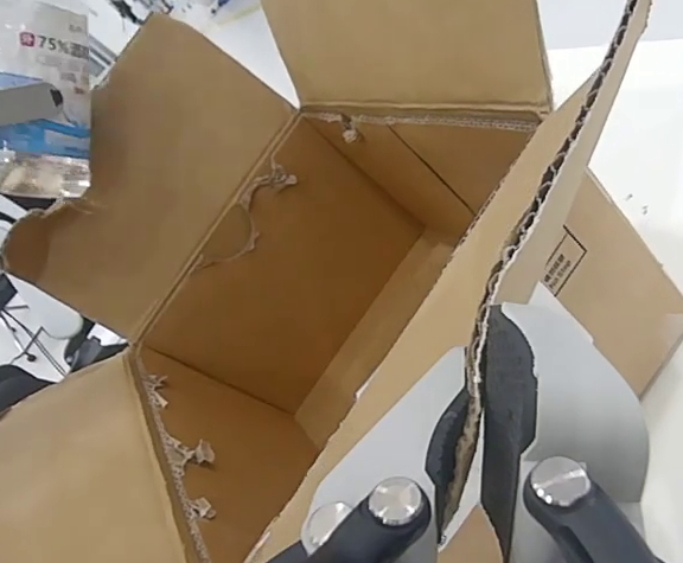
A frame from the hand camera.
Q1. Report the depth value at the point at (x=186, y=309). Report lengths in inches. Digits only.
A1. 19.3

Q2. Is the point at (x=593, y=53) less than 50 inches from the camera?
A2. yes

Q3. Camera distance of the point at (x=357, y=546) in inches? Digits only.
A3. 3.0

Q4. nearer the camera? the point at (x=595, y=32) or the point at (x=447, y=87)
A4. point at (x=447, y=87)

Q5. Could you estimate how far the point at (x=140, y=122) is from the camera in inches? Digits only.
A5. 18.5

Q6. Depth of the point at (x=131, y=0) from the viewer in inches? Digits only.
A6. 255.1

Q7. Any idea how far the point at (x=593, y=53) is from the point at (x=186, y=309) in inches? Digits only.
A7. 16.0

